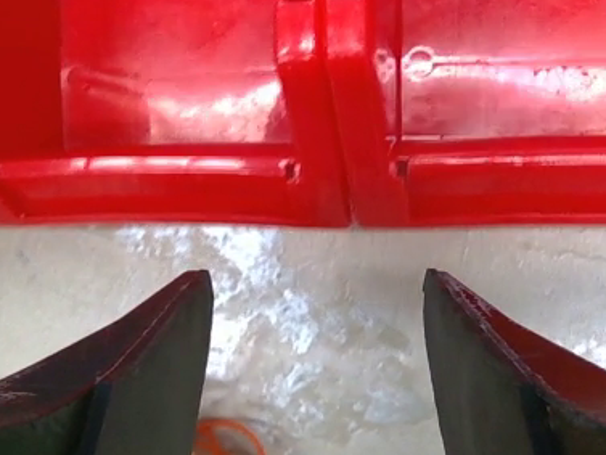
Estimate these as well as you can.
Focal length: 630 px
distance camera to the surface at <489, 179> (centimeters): 15.8
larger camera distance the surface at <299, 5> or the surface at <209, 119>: surface at <209, 119>
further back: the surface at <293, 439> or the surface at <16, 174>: surface at <293, 439>
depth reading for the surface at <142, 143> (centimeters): 22.6
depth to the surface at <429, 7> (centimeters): 19.9
